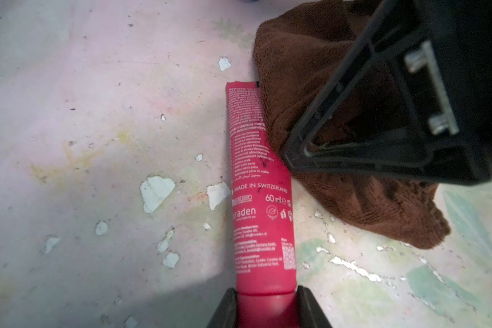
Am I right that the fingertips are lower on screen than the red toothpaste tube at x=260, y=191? Yes
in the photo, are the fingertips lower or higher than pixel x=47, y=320 Higher
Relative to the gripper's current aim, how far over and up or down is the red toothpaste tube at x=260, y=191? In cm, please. Left 0.4 centimetres, up 3.9 centimetres
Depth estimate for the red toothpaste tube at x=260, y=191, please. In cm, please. ~9.8 centimetres
